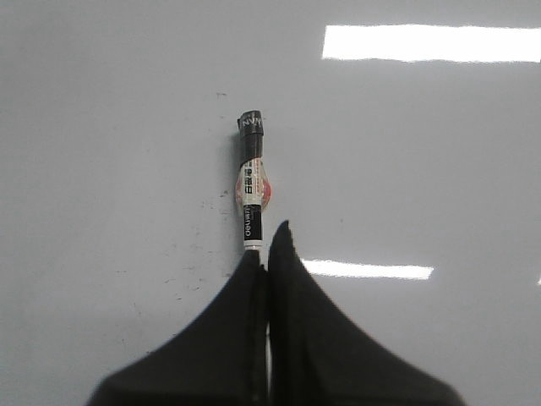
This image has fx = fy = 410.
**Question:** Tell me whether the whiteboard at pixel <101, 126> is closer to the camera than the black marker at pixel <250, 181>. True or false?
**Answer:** False.

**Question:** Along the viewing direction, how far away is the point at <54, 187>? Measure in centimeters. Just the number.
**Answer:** 35.2

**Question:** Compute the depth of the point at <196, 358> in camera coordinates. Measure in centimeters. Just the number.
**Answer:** 6.6

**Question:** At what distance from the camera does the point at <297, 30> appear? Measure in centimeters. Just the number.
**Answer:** 39.0

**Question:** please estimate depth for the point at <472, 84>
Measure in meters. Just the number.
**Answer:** 0.379

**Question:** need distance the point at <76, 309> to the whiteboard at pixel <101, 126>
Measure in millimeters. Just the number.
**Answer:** 154

